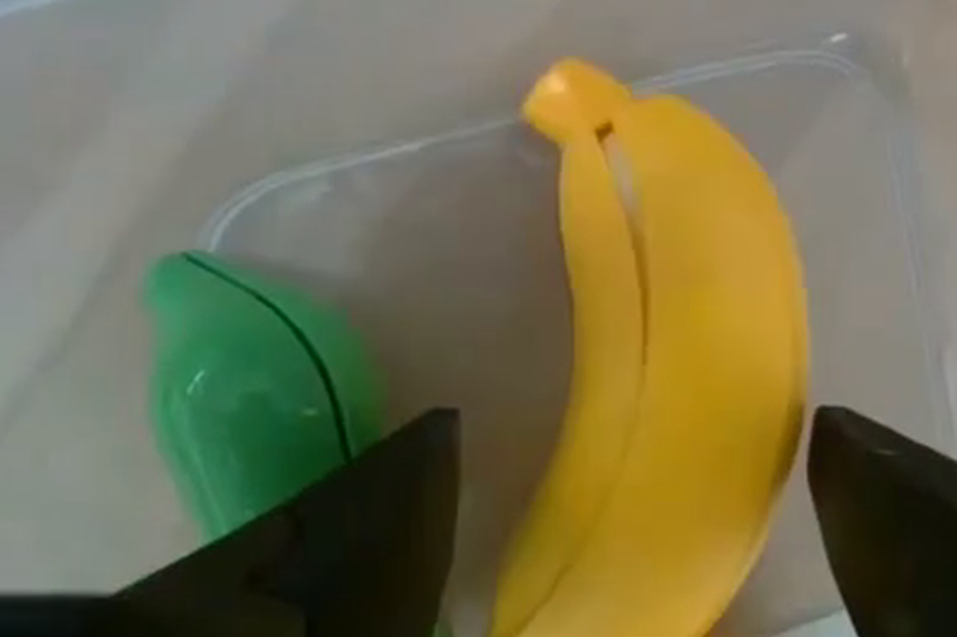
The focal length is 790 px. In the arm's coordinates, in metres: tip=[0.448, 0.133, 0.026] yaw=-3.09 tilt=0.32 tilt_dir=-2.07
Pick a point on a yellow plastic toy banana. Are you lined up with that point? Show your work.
Yellow plastic toy banana: at (667, 371)
Spot straight below the gripper: (615, 443)
Offset right in the picture ~ 0.004 m
Offset up in the picture ~ 0.012 m
Picture right, in the arm's axes = (cos(yaw), sin(yaw)) = (cos(-3.09), sin(-3.09)) = (-0.999, -0.052)
Picture up, in the arm's axes = (-sin(yaw), cos(yaw)) = (0.052, -0.999)
Move = offset right * picture right + offset up * picture up = 0.004 * (-0.999, -0.052) + 0.012 * (0.052, -0.999) = (-0.003, -0.012) m
Goal = tip + move = (0.448, 0.133) + (-0.003, -0.012) = (0.445, 0.121) m
Length of the move = sqrt((-0.003)**2 + (-0.012)**2) = 0.012 m
Lined up (within 0.02 m)? 0.012 < 0.02, so yes
